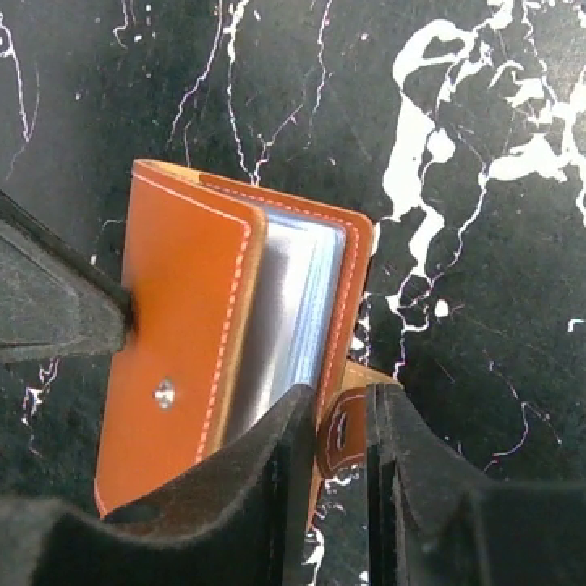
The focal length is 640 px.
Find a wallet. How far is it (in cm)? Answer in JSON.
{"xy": [219, 342], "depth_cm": 14.4}
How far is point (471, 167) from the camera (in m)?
0.166
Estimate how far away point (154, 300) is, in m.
0.165
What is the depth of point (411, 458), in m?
0.095
